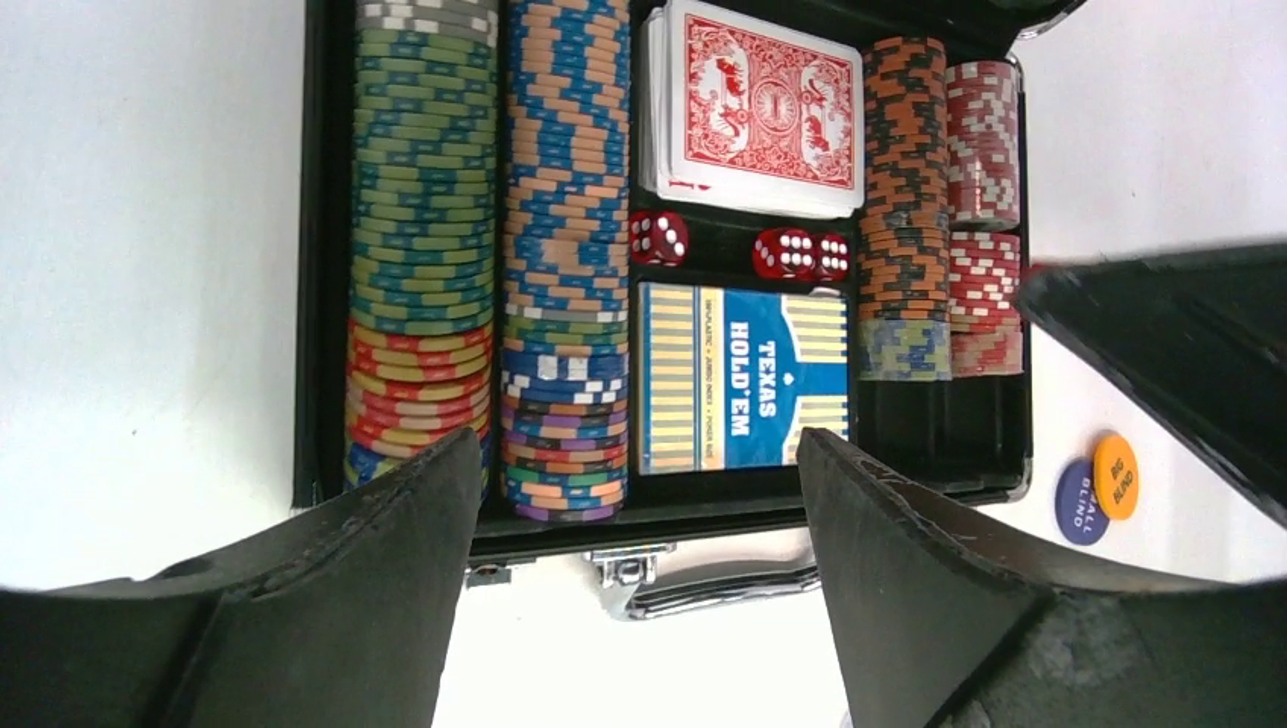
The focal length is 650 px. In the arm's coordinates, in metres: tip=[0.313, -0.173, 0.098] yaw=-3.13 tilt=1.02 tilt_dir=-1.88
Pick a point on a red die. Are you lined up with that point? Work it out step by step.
Red die: at (783, 254)
Going straight down, the gripper lands at: (574, 436)
Offset right in the image ≈ 0.090 m
Offset up in the image ≈ 0.066 m
Image right, in the arm's axes = (cos(yaw), sin(yaw)) = (cos(-3.13), sin(-3.13)) = (-1.000, -0.012)
Image up, in the arm's axes = (-sin(yaw), cos(yaw)) = (0.012, -1.000)
Move = offset right × image right + offset up × image up = 0.090 × (-1.000, -0.012) + 0.066 × (0.012, -1.000) = (-0.089, -0.067) m
New position = tip + move = (0.313, -0.173) + (-0.089, -0.067) = (0.224, -0.240) m
Distance to move = √((-0.089)² + (-0.067)²) = 0.111 m
Lined up (within 0.02 m)? 0.111 ≥ 0.02, so no
